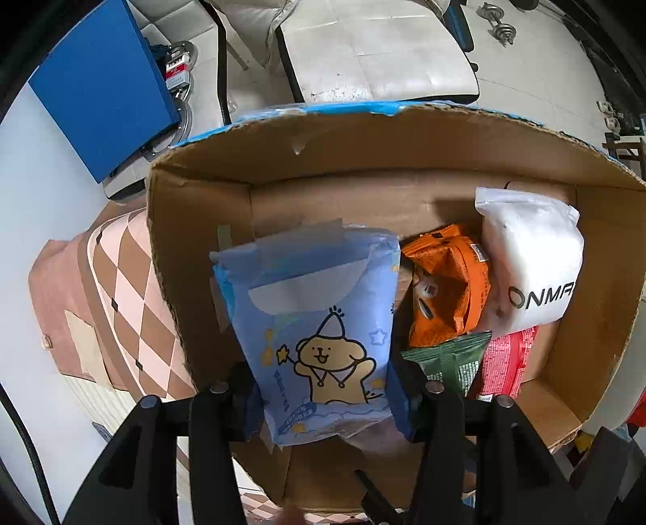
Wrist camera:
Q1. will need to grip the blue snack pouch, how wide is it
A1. ~5.6 cm

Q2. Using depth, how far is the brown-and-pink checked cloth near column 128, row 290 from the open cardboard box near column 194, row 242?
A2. ~18.5 cm

